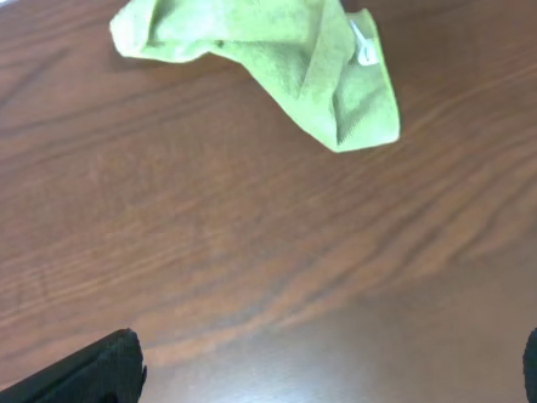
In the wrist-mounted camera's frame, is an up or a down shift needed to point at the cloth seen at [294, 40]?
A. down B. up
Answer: B. up
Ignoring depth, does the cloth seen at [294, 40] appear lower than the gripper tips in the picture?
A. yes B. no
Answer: B. no
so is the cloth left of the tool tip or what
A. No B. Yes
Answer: B. Yes
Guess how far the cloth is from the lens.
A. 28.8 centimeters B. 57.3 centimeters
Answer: A. 28.8 centimeters
